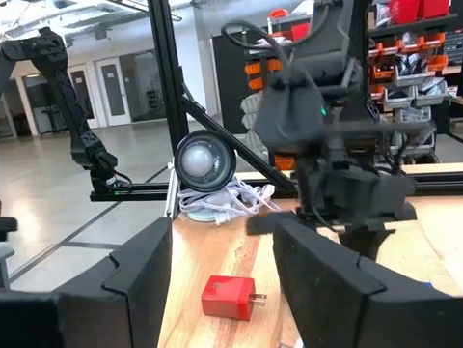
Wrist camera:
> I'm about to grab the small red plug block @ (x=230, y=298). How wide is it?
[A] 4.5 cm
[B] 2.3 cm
A
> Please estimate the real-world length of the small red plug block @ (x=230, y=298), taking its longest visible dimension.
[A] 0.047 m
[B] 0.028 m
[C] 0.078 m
C
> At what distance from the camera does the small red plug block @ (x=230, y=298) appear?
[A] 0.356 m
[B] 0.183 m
A
